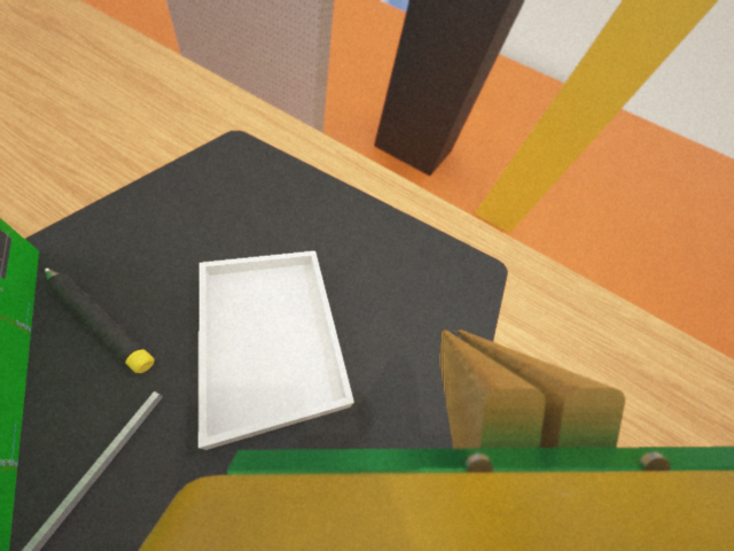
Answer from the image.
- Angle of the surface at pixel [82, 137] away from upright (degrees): 90
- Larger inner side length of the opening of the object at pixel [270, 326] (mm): 97
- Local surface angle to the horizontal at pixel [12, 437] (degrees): 90
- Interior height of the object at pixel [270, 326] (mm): 10
